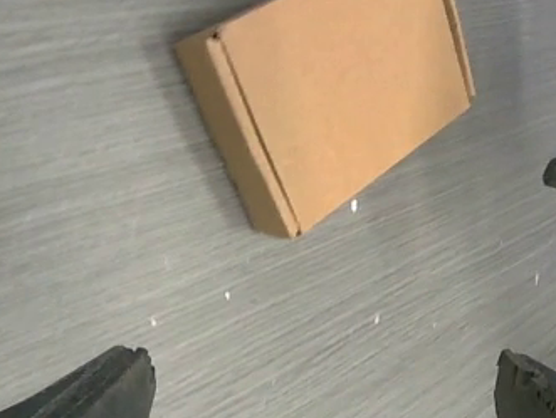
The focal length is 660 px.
depth of the surface at [266, 239]
Measure in mm. Return JSON.

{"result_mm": 286}

Checking: how far is the surface at [36, 286] from my camera right now in mm? Return JSON.

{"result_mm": 226}

The surface at [116, 386] — depth in mm? Return JSON.

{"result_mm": 121}

From the camera's point of view, is the surface at [355, 391] more than 100 mm away? Return JSON.

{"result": true}

Please compute the straight-line distance between the surface at [36, 286] and the surface at [116, 386]. Measure in mm. Return JSON.

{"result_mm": 117}

